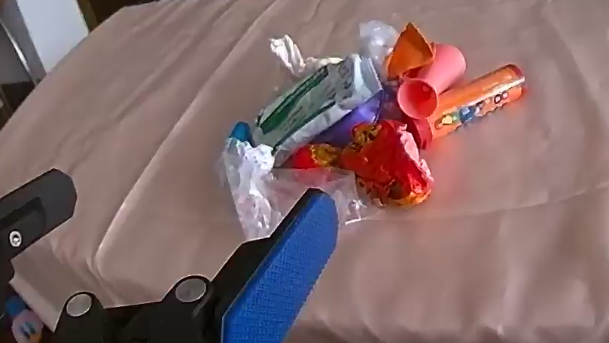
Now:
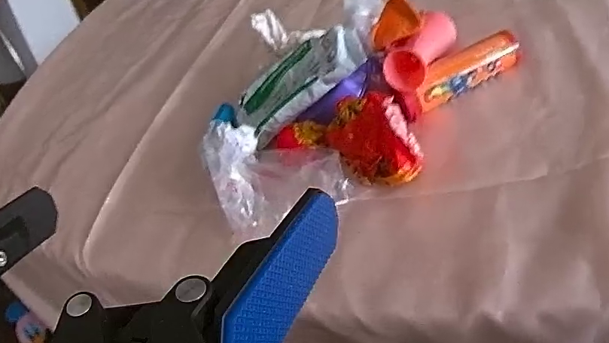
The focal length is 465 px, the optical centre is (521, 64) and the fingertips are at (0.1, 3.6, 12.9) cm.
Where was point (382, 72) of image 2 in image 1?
[396, 100]
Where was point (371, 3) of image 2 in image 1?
[386, 33]
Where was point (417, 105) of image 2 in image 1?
[428, 133]
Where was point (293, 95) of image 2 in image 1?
[309, 118]
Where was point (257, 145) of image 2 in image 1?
[274, 164]
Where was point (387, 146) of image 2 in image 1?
[400, 169]
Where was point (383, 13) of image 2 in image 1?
[397, 44]
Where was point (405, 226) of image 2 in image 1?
[414, 245]
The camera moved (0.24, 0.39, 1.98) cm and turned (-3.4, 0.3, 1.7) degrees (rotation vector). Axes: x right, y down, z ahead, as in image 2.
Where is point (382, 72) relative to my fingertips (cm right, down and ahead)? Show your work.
Match in image 1: (396, 100)
Lens distortion: small
Without the rotation = (396, 100) rotated by (3.4, -0.3, -1.7) degrees = (394, 76)
Disparity in x = 394 - 382 = 12 px
Pixels from centre = 394 - 521 = -127 px
Depth = (focal length × move right - pixels from centre × move ahead) / disparity = (465 × 0.24 - (-127) × 1.98) / 12 = (111.6 - (-251.46)) / 12 = 363.06 / 12 = 30.3 cm
Right of the camera ≈ -9.3 cm
Down from the camera ≈ 0.6 cm
Offset = (right, down, depth) - fingertips = (-9.3, 0.6, 30.3) - (0.1, 3.6, 12.9) = (-9.4, -3.0, 17.4) cm
Between the fingers? no
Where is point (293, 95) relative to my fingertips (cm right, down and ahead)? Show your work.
Match in image 1: (309, 118)
Lens distortion: too large to triangulate
Depth by eye ≈ 27.6 cm
Right of the camera ≈ -14.9 cm
Down from the camera ≈ 2.0 cm
Offset = (right, down, depth) - fingertips = (-14.9, 2.0, 27.6) - (0.1, 3.6, 12.9) = (-15.0, -1.6, 14.7) cm
Between the fingers? no
